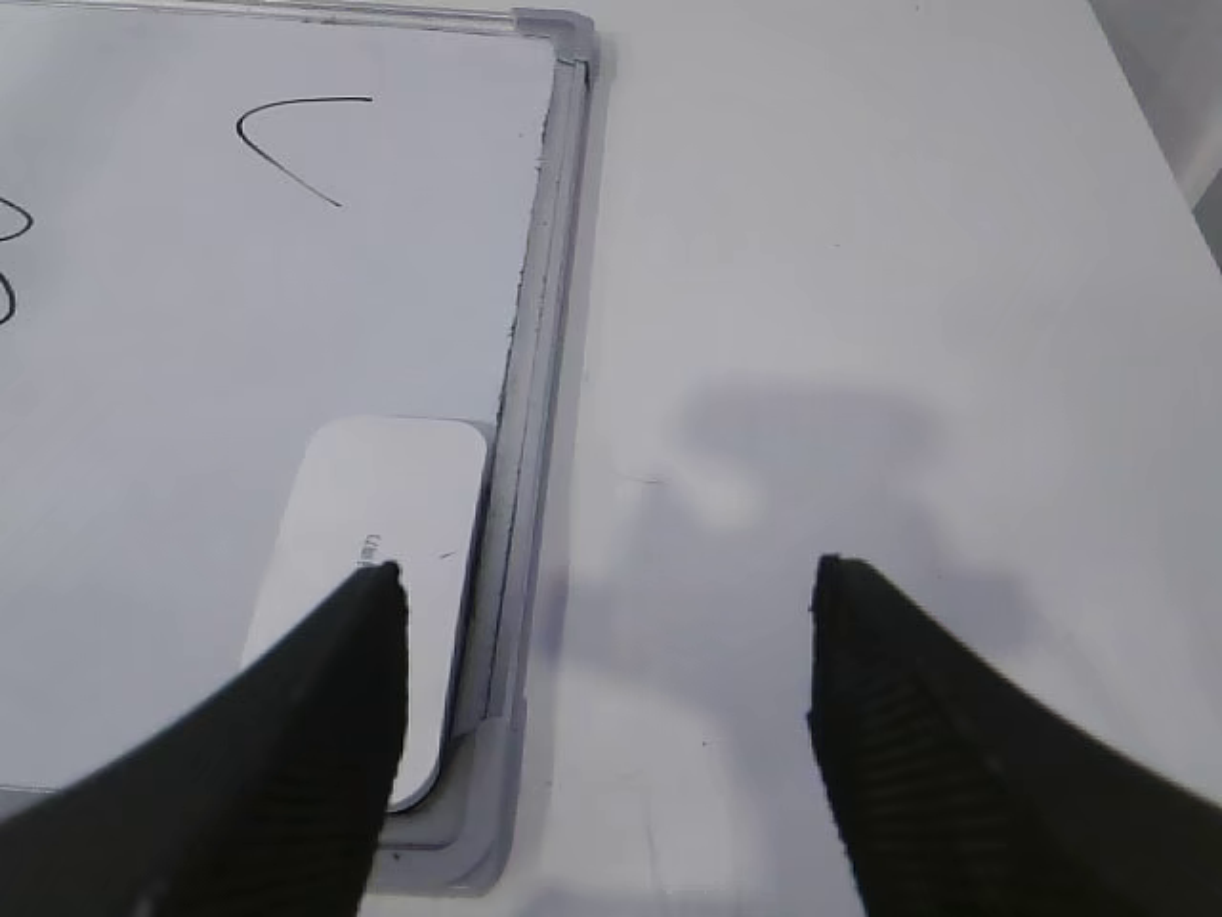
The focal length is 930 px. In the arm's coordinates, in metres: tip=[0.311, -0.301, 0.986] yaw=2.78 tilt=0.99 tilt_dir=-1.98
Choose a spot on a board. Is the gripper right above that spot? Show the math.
Board: pixel (424, 249)
Where the gripper would land: (551, 856)
Error right in the picture ≈ -0.062 m
Error up in the picture ≈ 0.255 m
Picture right, in the arm's axes = (cos(yaw), sin(yaw)) = (cos(2.78), sin(2.78)) = (-0.935, 0.354)
Picture up, in the arm's axes = (-sin(yaw), cos(yaw)) = (-0.354, -0.935)
Move = error right × picture right + error up × picture up = -0.062 × (-0.935, 0.354) + 0.255 × (-0.354, -0.935) = (-0.032, -0.260) m
Goal = tip + move = (0.311, -0.301) + (-0.032, -0.260) = (0.279, -0.561) m
Length of the move = √((-0.032)² + (-0.260)²) = 0.262 m
Lined up (within 0.02 m)? 0.262 ≥ 0.02, so no
